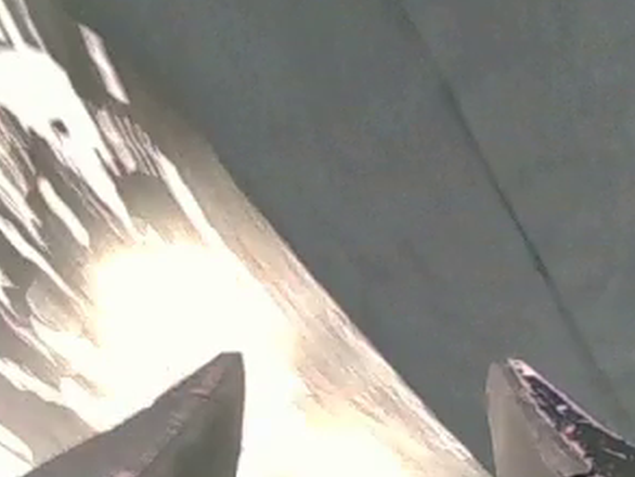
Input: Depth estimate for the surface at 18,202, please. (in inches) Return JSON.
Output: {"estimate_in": 13}
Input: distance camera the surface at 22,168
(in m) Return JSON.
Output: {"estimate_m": 0.33}
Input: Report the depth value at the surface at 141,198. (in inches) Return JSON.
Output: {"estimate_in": 13}
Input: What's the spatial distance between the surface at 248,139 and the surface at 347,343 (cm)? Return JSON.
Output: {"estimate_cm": 9}
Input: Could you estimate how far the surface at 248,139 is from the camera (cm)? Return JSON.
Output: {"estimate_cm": 33}
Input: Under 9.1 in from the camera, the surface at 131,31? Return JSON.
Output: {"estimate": false}
